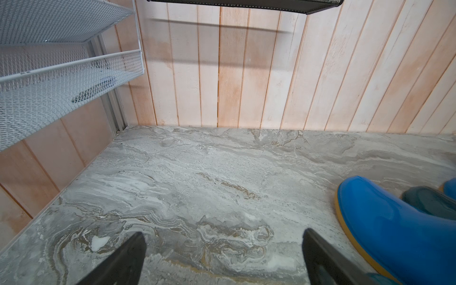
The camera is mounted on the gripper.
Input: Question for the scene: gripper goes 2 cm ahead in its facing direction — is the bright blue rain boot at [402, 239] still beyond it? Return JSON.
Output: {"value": true}
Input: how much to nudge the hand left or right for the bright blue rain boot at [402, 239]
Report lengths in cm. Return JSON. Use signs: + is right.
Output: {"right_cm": 20.0}
